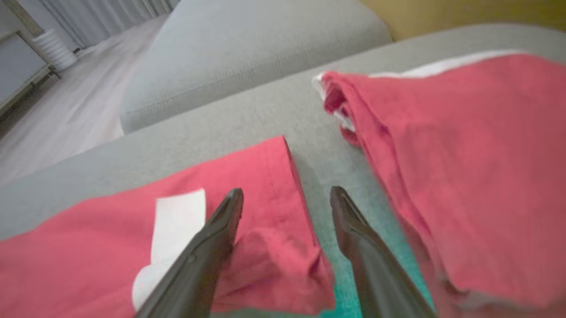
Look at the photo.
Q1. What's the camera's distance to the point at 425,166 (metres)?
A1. 0.081 m

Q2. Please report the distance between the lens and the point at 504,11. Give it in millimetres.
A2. 297 mm

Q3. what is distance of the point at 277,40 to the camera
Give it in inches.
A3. 14.7 in

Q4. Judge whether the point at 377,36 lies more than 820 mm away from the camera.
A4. Nope

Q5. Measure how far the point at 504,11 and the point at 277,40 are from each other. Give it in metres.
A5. 0.347 m

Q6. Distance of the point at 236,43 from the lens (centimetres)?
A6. 39.3 cm

